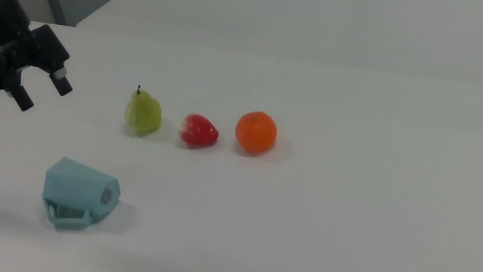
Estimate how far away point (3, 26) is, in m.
0.913
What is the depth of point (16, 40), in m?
0.933
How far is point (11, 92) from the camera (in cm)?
98.2
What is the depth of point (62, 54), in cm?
93.4
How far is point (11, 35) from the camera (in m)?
0.932
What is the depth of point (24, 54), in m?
0.930
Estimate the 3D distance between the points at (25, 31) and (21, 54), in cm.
3.4
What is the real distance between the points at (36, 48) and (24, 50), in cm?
1.9
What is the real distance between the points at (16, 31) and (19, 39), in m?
0.012
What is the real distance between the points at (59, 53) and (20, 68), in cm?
8.2
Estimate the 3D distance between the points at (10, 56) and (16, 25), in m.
0.056
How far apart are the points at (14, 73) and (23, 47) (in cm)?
6.5
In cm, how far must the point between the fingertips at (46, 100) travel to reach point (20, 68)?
6.3
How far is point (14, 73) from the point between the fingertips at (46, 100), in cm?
6.5
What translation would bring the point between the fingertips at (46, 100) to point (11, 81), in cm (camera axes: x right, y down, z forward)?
-5.8, -2.9, 1.3
